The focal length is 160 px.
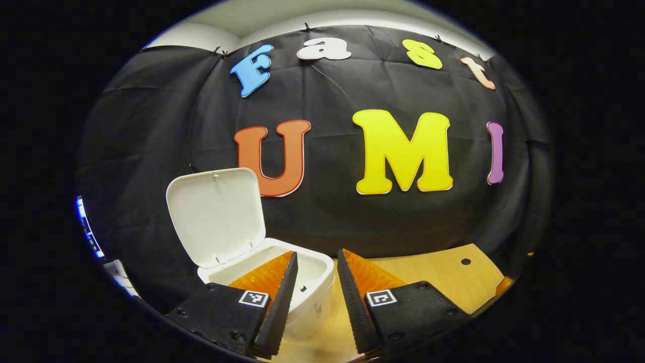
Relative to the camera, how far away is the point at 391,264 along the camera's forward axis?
0.53 meters

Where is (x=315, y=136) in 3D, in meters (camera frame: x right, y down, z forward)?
(-0.020, -0.178, 0.487)

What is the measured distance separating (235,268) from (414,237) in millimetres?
567

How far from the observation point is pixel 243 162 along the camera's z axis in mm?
537

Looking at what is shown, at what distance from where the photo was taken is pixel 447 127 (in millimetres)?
395

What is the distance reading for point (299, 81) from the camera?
483 millimetres

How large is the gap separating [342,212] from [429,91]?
60.6 cm

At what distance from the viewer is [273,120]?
20.05 inches

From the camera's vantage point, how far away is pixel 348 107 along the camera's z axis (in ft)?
1.50

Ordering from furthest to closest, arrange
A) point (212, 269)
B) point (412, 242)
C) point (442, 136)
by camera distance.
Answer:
1. point (412, 242)
2. point (442, 136)
3. point (212, 269)

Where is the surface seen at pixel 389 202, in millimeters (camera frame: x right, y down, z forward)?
(212, 58, 467)

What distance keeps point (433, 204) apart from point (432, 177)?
10.3cm

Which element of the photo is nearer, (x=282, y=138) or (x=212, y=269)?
(x=212, y=269)

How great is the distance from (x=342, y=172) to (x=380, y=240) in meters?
0.30

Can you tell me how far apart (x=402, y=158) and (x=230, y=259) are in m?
0.53

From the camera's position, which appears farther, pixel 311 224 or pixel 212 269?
pixel 311 224

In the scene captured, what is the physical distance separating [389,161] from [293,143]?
0.31 metres

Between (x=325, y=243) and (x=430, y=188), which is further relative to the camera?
(x=325, y=243)

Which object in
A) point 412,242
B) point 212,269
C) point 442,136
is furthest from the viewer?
point 412,242

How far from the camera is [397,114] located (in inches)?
16.88

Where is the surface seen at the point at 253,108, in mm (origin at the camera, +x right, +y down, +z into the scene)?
(-266, -344, 520)

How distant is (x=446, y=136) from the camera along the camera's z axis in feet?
1.31

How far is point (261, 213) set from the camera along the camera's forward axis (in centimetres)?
32.7
